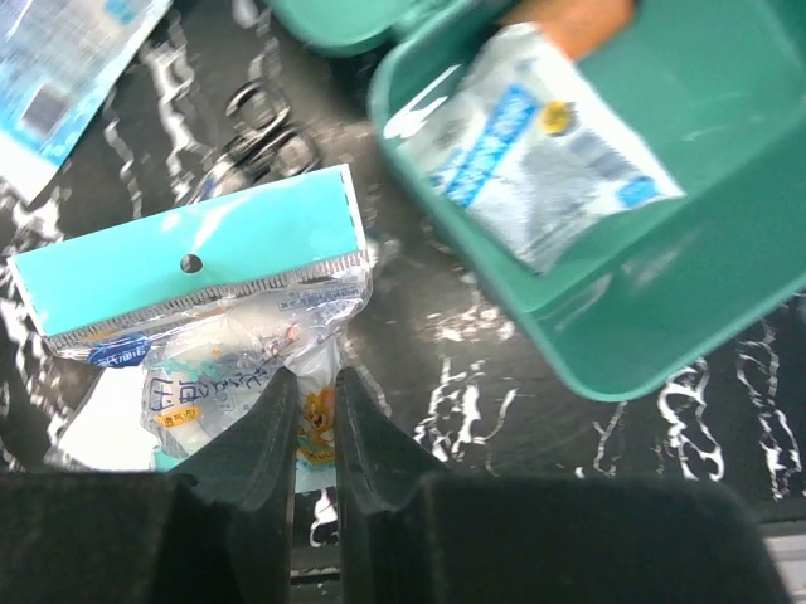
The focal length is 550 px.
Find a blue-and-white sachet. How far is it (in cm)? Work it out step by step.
Position in the image: (532, 139)
Opposite edges: (463, 79), (593, 226)
Span in the image = √((593 − 463)² + (226 − 79)²) = 196 px
True span ≈ 9.5 cm
Distance from the camera = focal length × true span / span in the image = 550 × 9.5 / 196 = 26.7 cm
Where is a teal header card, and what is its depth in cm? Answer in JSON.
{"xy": [204, 291], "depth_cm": 12.4}
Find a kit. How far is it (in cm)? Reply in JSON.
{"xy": [670, 252], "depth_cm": 27.3}
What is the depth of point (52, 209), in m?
0.332
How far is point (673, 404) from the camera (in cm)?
33.3
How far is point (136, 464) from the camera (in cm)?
35.8
